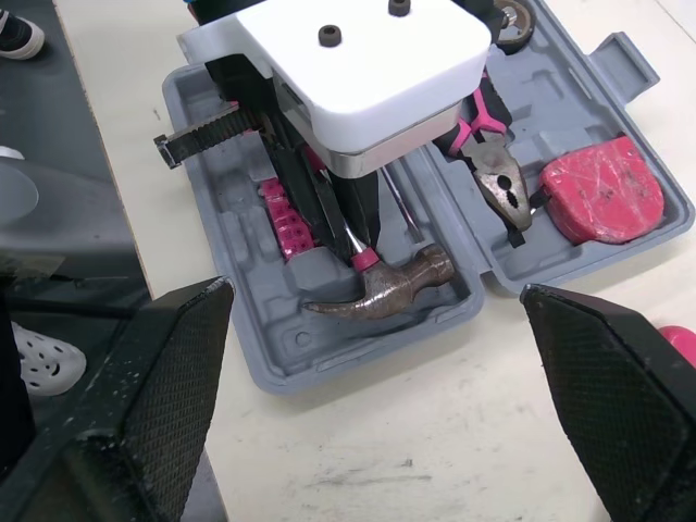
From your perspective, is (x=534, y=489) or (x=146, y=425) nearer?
(x=146, y=425)

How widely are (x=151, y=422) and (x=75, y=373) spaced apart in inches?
37.44

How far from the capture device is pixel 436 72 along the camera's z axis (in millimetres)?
100

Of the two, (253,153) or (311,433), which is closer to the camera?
(311,433)

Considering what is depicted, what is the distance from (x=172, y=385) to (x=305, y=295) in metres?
0.14

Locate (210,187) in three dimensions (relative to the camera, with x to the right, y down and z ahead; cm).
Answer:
(-7.4, -4.1, 22.9)

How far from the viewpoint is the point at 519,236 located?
0.718ft

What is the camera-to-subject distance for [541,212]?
237 mm

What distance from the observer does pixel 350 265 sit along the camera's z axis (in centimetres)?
21.0

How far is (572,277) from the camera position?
0.21 meters

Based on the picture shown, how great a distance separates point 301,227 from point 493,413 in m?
0.13

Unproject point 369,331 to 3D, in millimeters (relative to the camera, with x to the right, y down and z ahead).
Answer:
(10, 33, 208)

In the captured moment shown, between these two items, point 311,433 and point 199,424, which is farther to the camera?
point 311,433

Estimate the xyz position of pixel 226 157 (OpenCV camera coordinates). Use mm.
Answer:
(-69, -60, 242)

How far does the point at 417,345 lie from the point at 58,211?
0.30 m

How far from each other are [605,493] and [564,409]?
0.02 metres

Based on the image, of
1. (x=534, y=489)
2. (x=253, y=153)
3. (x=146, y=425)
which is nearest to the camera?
(x=146, y=425)

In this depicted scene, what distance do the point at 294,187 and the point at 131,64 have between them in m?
0.18

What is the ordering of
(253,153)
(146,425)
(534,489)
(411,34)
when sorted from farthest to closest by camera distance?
(253,153) > (534,489) > (411,34) > (146,425)

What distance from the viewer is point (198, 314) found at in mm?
80

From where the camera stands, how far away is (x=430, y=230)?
221 millimetres

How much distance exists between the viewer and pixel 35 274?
1.100ft

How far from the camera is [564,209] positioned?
225 millimetres
